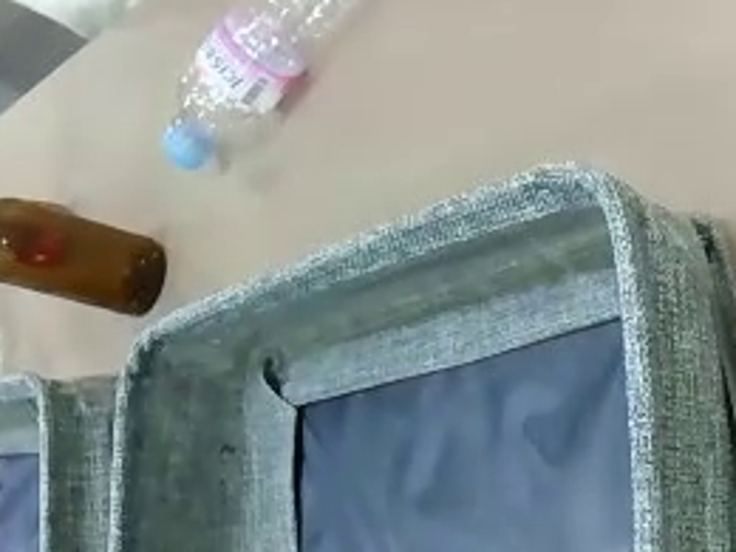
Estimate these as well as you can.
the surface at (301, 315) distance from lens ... 0.460 m
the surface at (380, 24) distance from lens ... 0.555 m
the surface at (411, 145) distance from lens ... 0.514 m
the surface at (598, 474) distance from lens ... 0.381 m
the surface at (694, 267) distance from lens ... 0.333 m
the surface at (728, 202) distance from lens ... 0.376 m
